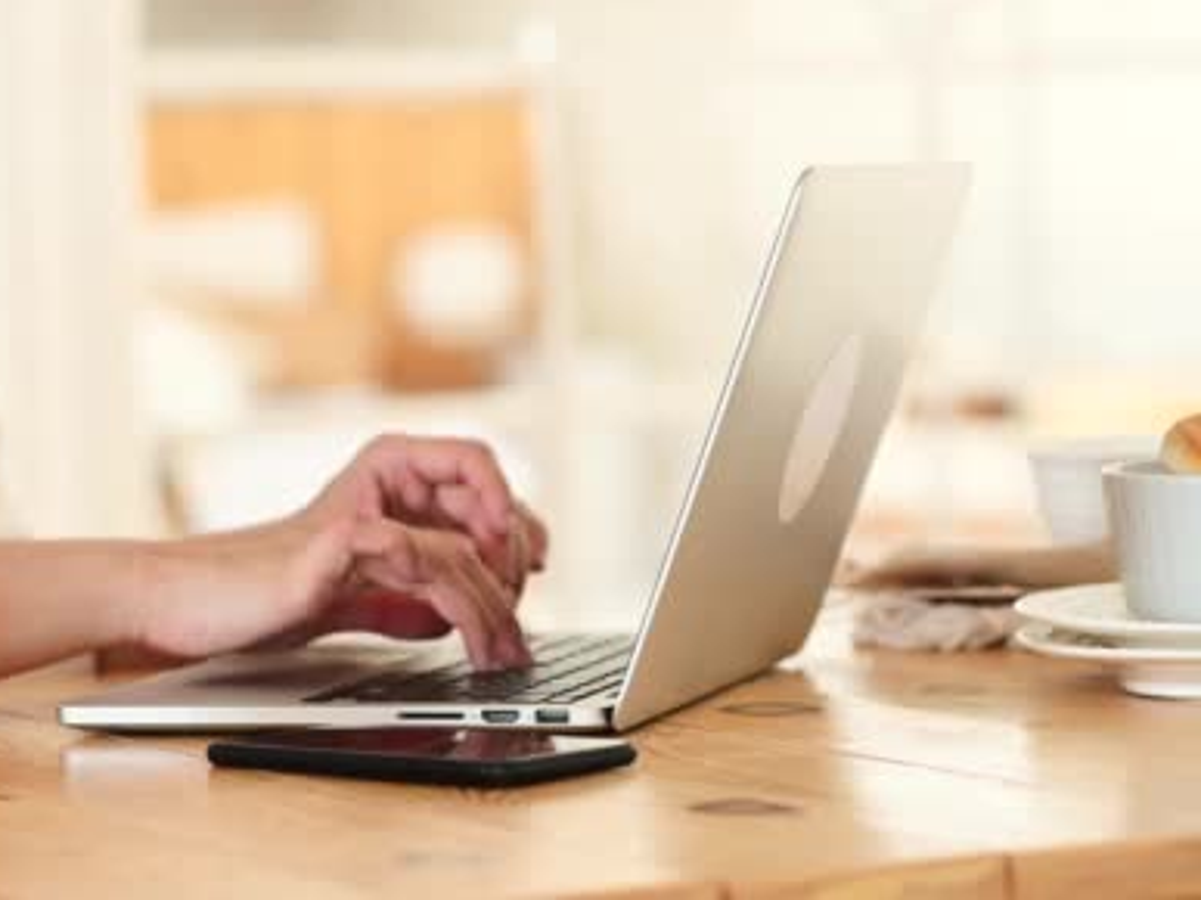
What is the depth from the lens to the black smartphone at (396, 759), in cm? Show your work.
Edge pixels: (206, 756), (638, 756)
Physical size across the line of sight: about 14.9 cm
Size in pixels = 638 - 206 = 432 px
Focal length: about 4460 px
Depth = focal length * physical size / size in pixels = 4460 * 14.9 / 432 = 153.8 cm
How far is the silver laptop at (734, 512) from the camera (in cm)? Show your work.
Edge pixels: (169, 730), (963, 164)
Physical size across the line of sight: about 37.0 cm
Size in pixels = sqrt((963 - 169)^2 + (730 - 164)^2) = 975 px
Depth = focal length * physical size / size in pixels = 4460 * 37.0 / 975 = 169.3 cm
